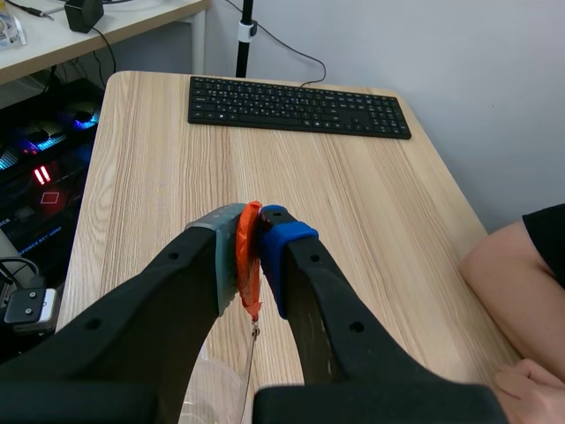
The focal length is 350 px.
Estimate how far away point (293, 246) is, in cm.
9.5
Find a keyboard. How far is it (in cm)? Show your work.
Location: (296, 106)
Opposite edges: (189, 99), (403, 115)
Apparent size = √((403 − 189)² + (115 − 99)²) = 215 px
Real size ≈ 40.8 cm
Depth = focal length × real size ÷ apparent size = 350 × 40.8 ÷ 215 = 66.4 cm
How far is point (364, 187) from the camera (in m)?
0.557
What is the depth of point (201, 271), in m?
0.093
